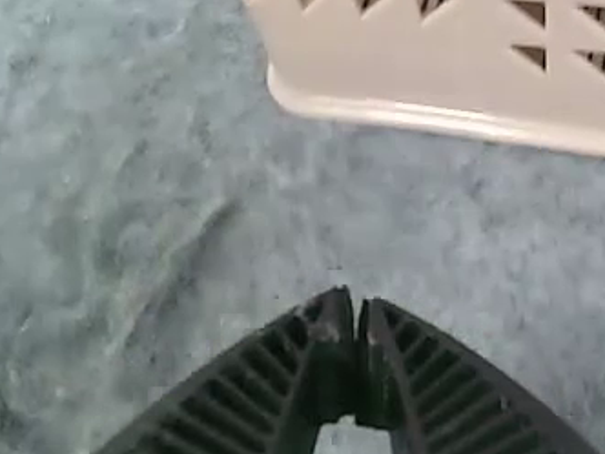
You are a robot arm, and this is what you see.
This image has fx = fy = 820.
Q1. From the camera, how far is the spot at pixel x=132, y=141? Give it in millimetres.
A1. 243 mm

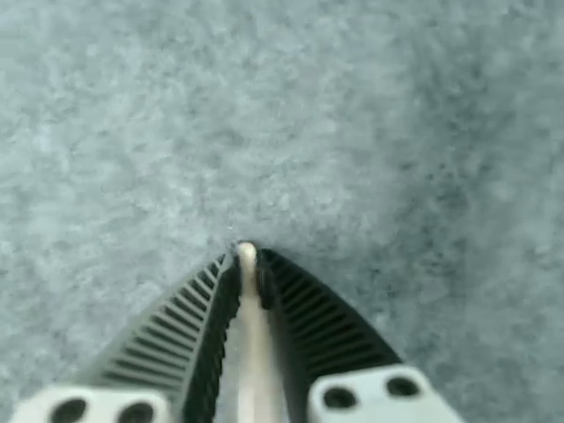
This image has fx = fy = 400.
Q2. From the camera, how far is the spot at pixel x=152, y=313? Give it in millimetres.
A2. 97 mm

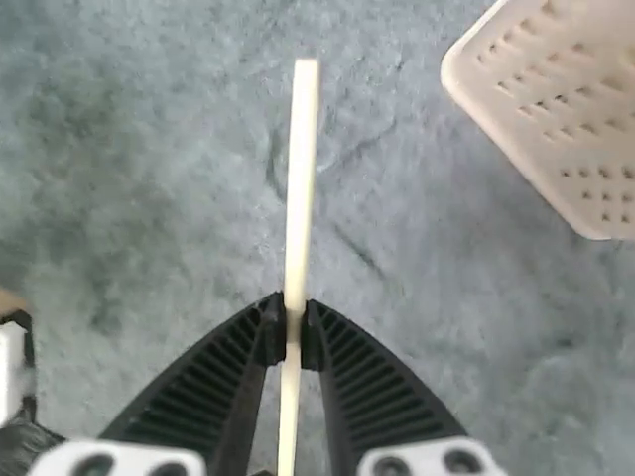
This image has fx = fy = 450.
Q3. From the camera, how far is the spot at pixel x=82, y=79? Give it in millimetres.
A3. 243 mm

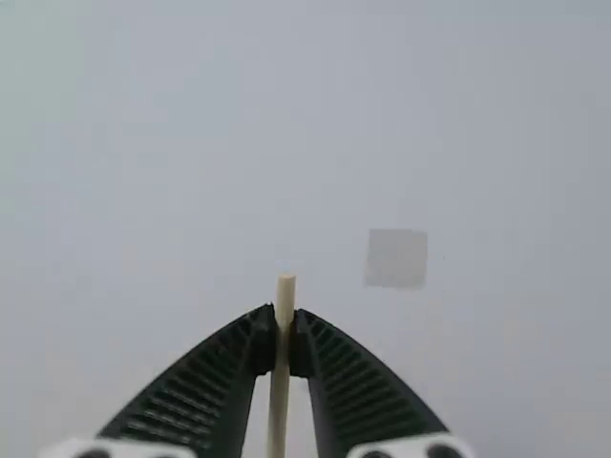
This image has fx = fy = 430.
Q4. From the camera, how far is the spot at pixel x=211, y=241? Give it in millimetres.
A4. 425 mm

